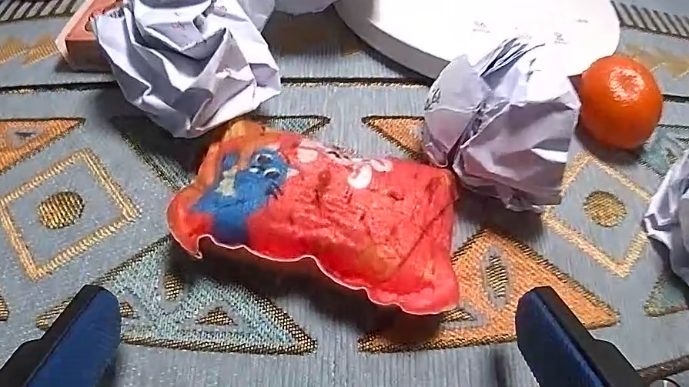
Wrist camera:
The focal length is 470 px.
Would moving the orange box at (105, 16) left or right bring it to the horizontal centre of the image?
[A] left [B] right
[B] right
Direction check: does moving the red snack packet to the orange box at (105, 16) mean going left or right in the image?
[A] left [B] right
[A] left
In the robot's view, is the red snack packet narrower than 0.07 metres?
[A] No [B] Yes
[B] Yes
In the image, should the red snack packet move up or down to reach the orange box at (105, 16)?
[A] down [B] up
[B] up
